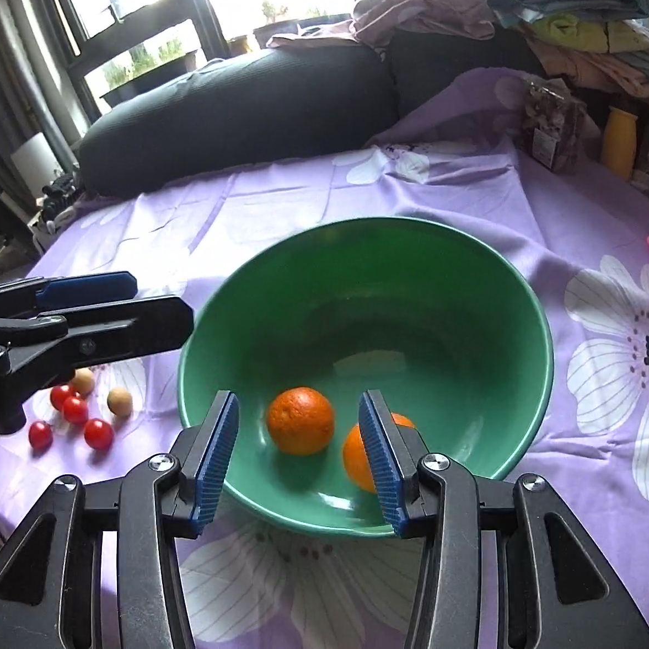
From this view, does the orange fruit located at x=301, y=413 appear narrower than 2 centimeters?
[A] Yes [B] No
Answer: B
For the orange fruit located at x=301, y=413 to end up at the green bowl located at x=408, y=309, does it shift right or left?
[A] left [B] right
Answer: B
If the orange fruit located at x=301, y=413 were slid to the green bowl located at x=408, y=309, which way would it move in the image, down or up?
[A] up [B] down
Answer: A
